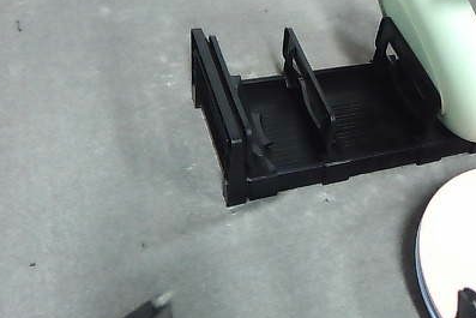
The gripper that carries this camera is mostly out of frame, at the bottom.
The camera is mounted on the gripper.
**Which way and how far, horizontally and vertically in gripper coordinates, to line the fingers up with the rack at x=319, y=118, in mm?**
The gripper should go 2 mm to the right and 34 mm down.

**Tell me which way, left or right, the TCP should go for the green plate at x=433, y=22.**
Going by the photo, right.

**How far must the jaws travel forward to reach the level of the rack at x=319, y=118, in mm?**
306 mm ahead.

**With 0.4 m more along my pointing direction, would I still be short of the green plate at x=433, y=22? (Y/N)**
N

